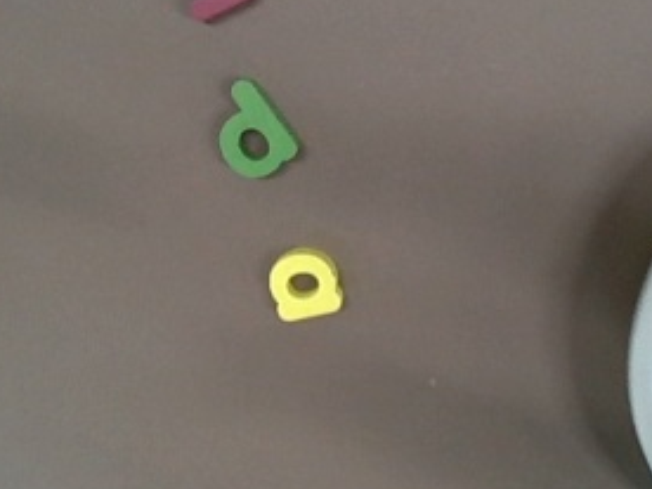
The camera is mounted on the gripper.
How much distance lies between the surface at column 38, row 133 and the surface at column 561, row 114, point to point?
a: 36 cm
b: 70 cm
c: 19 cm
c
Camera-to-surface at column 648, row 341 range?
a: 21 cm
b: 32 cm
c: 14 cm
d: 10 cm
b
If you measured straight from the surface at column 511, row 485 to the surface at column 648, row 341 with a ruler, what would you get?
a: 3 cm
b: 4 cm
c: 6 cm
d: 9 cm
d
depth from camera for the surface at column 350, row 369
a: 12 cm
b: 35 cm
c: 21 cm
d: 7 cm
b
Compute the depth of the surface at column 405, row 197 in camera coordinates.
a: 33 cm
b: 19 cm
a
